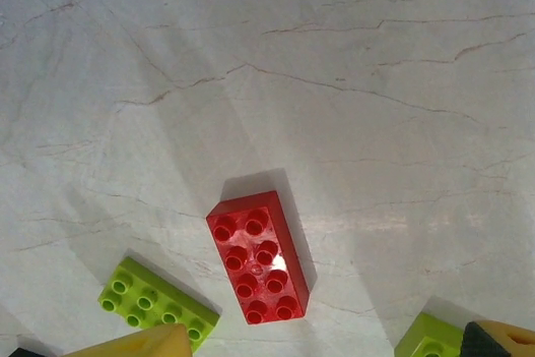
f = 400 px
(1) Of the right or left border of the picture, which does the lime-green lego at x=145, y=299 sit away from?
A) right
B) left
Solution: A
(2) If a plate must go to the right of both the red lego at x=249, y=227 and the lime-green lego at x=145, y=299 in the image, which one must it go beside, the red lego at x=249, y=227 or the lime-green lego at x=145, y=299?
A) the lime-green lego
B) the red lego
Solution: B
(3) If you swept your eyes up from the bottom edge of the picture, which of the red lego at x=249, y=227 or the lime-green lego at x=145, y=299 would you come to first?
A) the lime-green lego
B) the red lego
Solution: A
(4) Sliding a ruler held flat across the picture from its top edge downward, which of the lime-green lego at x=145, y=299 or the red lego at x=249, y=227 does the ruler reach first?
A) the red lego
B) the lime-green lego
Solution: A
